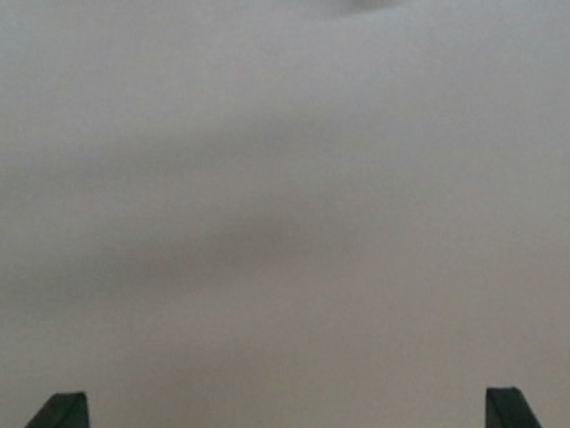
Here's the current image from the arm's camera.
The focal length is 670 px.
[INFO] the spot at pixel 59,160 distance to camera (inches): 26
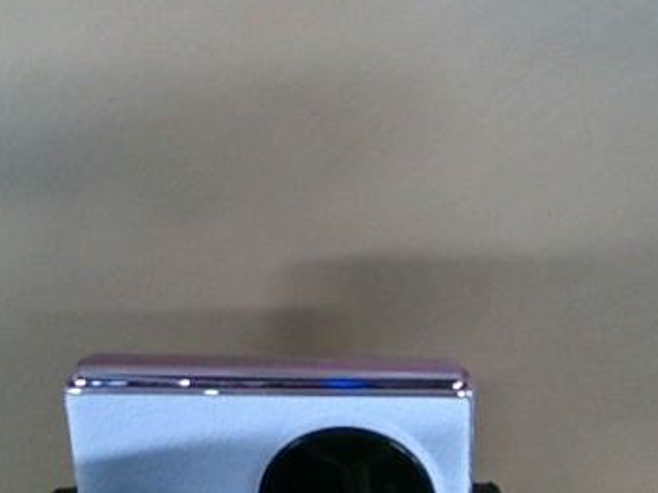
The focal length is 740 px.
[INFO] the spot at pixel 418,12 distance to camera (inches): 7
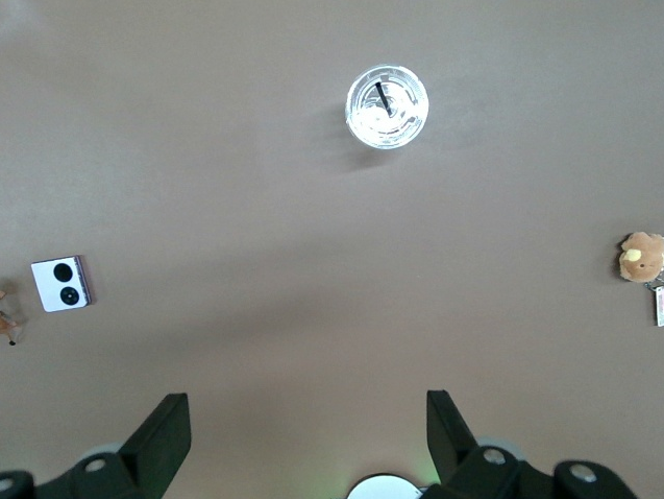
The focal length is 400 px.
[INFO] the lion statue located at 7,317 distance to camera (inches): 27
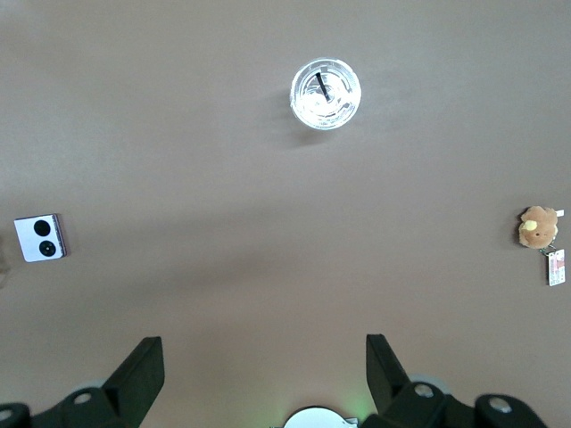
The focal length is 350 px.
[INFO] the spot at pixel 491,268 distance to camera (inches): 26
